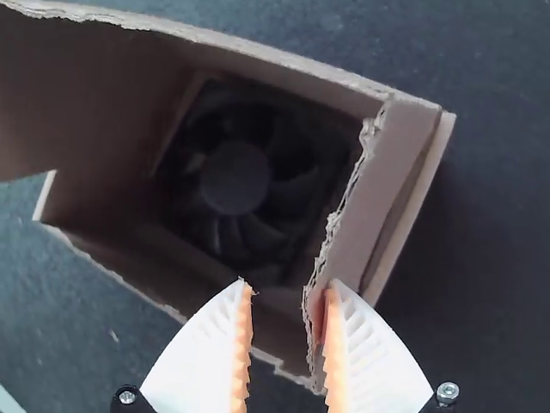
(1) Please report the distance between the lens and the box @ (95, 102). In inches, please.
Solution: 8.6 in or so.
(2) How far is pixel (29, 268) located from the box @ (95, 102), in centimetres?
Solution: It comes to 18.3 cm.
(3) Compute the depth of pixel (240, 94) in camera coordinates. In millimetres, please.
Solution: Roughly 264 mm from the viewpoint.
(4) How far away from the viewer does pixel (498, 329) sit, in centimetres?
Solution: About 24.1 cm.
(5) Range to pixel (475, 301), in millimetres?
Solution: It's roughly 247 mm from the lens.
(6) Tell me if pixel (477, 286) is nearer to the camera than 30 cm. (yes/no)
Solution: yes
